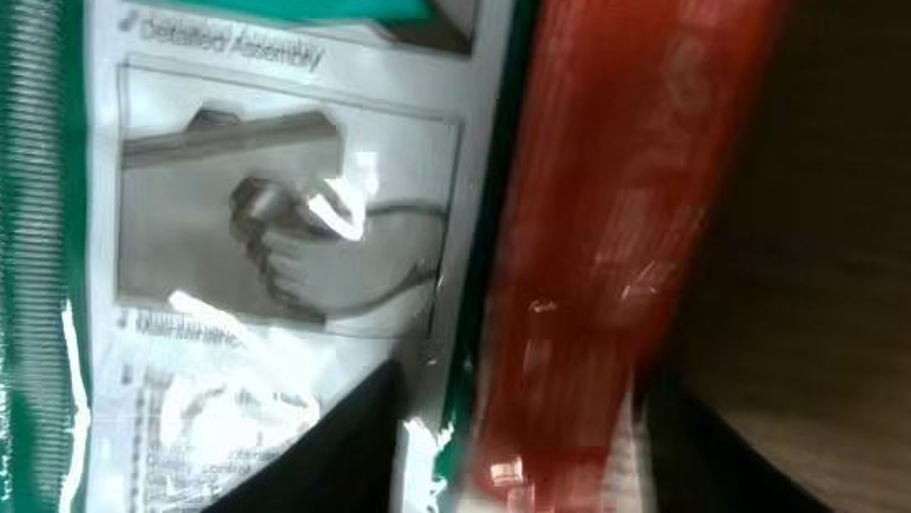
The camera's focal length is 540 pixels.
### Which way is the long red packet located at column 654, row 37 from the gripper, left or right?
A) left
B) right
B

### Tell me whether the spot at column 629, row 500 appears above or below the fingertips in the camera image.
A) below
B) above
A

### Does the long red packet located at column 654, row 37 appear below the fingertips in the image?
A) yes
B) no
B

